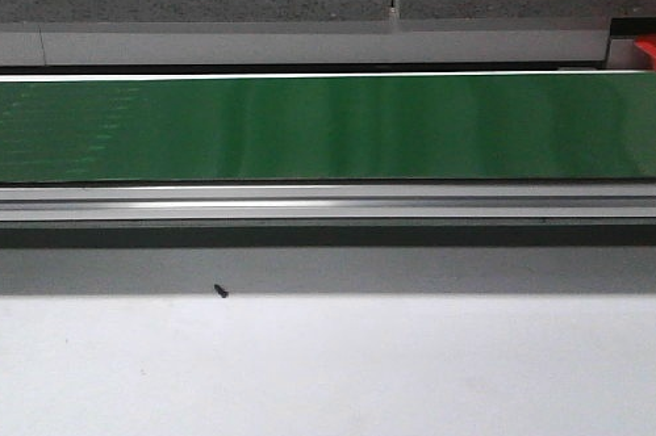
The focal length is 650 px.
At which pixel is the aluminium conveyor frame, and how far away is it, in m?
(496, 201), 0.345 m
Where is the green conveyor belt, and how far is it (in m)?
(629, 125), 0.388 m
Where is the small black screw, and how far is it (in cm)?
(224, 293), 36.1 cm
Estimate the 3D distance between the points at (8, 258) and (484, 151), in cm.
29.1
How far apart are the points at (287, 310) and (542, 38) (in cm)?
46.0
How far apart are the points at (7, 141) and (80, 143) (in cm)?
4.6
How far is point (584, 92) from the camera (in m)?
0.435
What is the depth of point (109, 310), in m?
0.350
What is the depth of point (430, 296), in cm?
35.7
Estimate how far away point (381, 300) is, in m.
0.355
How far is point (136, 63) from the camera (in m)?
0.697
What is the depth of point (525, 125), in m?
0.391
